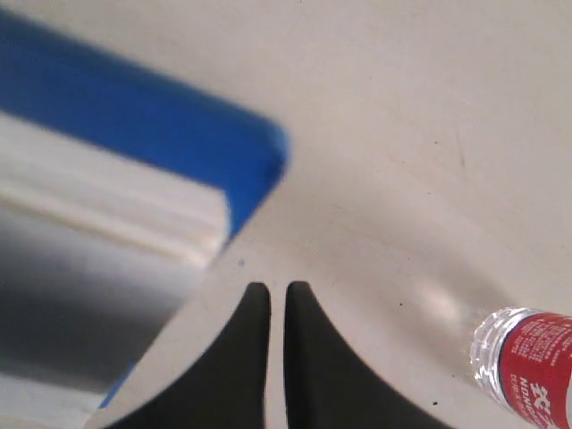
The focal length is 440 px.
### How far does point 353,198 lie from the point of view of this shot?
around 0.285 m

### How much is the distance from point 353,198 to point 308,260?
around 0.049 m

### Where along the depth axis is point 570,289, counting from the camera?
around 0.290 m

